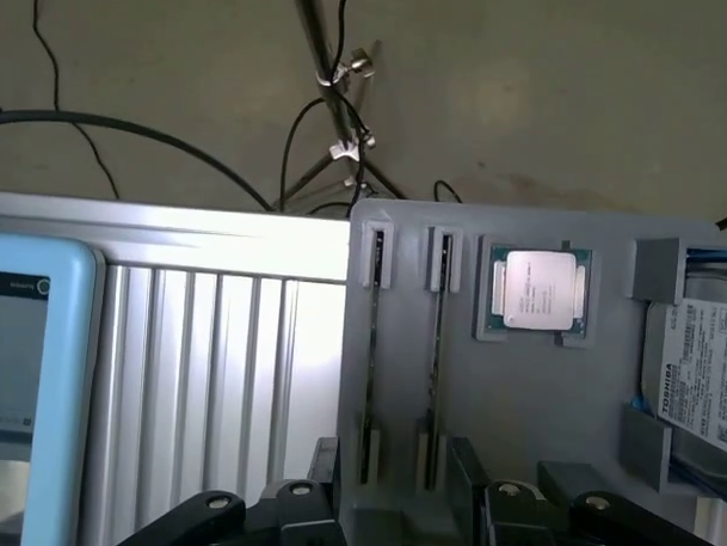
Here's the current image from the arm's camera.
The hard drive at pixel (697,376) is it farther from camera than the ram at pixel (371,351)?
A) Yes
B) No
B
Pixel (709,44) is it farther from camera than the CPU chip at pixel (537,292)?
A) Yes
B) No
A
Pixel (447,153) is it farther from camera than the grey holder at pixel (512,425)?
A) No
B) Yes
B
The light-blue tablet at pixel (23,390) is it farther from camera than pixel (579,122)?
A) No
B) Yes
A
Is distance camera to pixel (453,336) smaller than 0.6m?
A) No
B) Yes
B
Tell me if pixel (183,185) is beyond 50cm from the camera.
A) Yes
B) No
A
